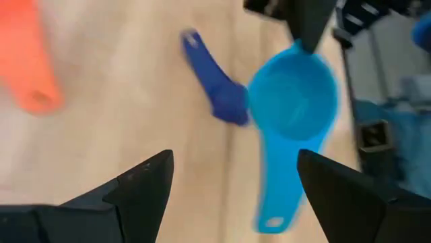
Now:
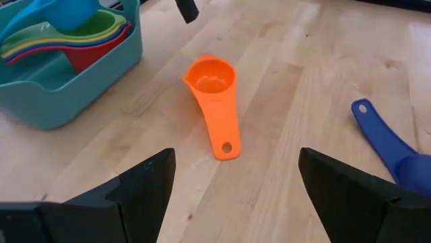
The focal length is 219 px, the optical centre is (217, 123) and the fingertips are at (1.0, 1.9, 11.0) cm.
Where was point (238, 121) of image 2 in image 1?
[51, 60]
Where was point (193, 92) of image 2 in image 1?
out of view
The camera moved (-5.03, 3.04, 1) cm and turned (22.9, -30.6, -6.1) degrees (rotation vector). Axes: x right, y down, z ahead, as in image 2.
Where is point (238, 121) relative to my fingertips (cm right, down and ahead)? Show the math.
Match in image 1: (51, 60)
Lens distortion: small
Without the rotation = (51, 60) rotated by (-22.9, 30.6, 6.1) degrees = (197, 146)
Parallax in x = 197 − 238 = -41 px
Pixels from centre = 197 − 217 = -20 px
Depth = (focal length × move right − pixels from centre × move ahead) / parallax = (219 × (-5.03) − (-20) × 1) / (-41) = (-1101.57 − (-20)) / (-41) = -1081.57 / (-41) = 26.4 cm
Right of the camera = (x − centre x) × depth / focal length = (238 − 217) × 26.4 / 219 = 2.5 cm
Down from the camera = (y − centre y) × depth / focal length = (121 − 123) × 26.4 / 219 = -0.2 cm
Offset = (right, down, depth) − fingertips = (2.5, -0.2, 26.4) − (1.0, 1.9, 11.0) = (1.5, -2.1, 15.4) cm
Would closing now pinch that exact spot? no
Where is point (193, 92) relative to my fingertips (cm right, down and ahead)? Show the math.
Match in image 1: out of view, so can't triangulate
Depth ≈ 24.8 cm
Right of the camera = (x − centre x) × depth / focal length = (193 − 217) × 24.8 / 219 = -2.7 cm
Down from the camera = (y − centre y) × depth / focal length = (92 − 123) × 24.8 / 219 = -3.5 cm
Offset = (right, down, depth) − fingertips = (-2.7, -3.5, 24.8) − (1.0, 1.9, 11.0) = (-3.7, -5.4, 13.8) cm
Would closing now pinch that exact spot? no
